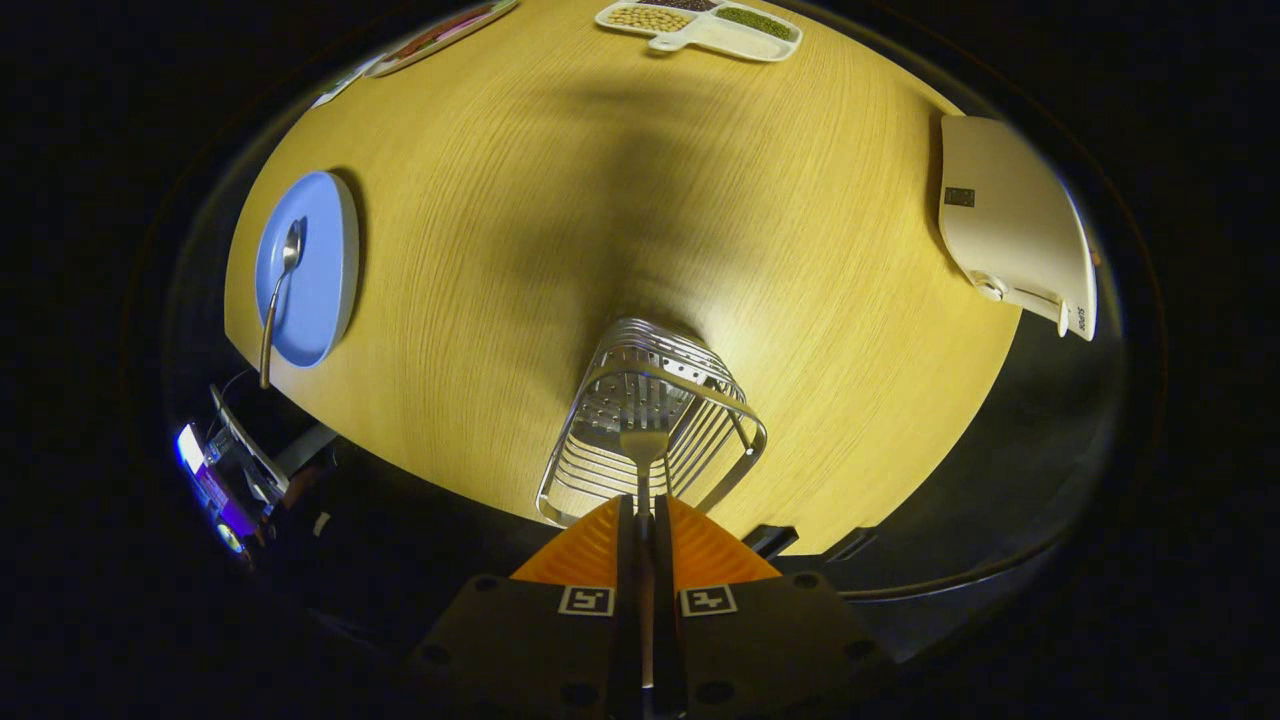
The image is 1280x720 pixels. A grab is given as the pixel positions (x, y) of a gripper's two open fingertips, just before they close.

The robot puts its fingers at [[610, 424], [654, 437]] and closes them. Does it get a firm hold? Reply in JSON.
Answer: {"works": false, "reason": "misses"}

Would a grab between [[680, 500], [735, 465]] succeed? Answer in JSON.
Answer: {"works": false, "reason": "finger_hits_object"}

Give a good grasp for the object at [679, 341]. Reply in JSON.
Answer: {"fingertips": [[552, 399], [599, 416]]}

